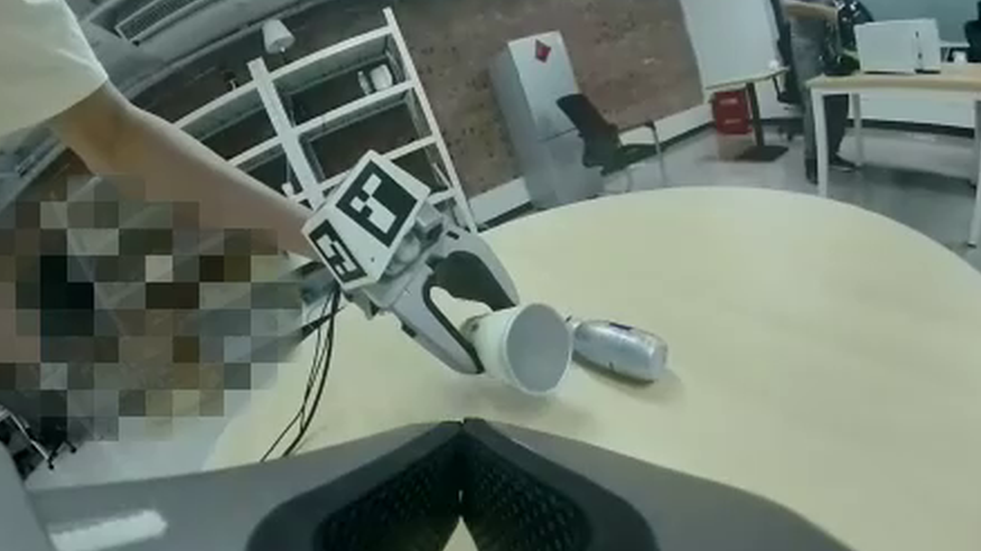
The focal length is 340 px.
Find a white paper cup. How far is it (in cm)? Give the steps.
Location: (522, 343)
Opposite edges: (485, 365), (572, 336)
Size in the image = √((572 - 485)² + (365 - 336)²) = 92 px
Physical size ≈ 7.8 cm
Distance from the camera = focal length × physical size / size in the image = 340 × 7.8 / 92 = 28.8 cm
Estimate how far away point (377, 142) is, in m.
2.744
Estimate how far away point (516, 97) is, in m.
2.611
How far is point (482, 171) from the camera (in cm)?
312.2
